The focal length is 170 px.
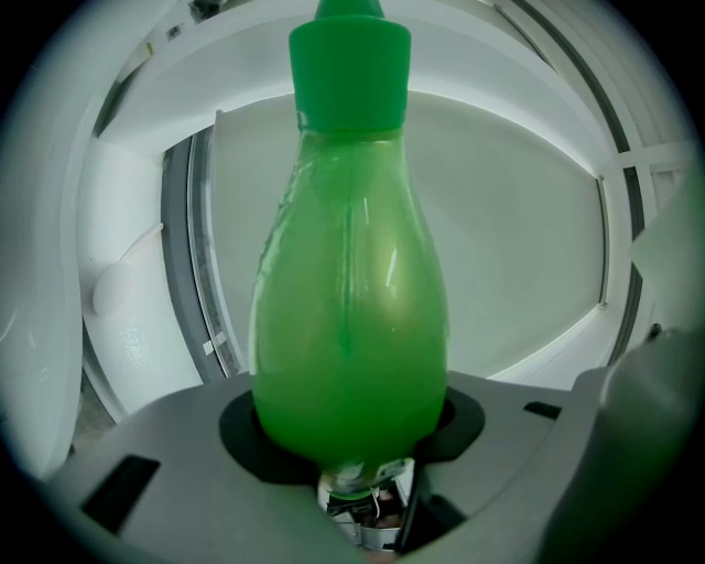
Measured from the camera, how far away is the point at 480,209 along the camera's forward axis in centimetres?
17.3

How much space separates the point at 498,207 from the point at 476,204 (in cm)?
4.0

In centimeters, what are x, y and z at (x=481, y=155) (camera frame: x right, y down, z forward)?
(18.0, -17.4, 16.3)

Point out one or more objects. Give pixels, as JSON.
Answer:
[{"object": "green cleaner bottle", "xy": [350, 321]}]

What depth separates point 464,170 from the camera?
0.167 metres

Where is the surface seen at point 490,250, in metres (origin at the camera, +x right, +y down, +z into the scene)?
(0.182, -0.040, 0.180)

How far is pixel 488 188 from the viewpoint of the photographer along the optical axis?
0.169 meters

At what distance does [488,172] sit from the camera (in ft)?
0.544

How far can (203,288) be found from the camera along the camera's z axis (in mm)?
269

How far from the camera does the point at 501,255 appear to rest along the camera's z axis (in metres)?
0.181

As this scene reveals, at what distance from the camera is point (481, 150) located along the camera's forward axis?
16.2 centimetres

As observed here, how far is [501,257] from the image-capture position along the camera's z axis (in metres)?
0.181
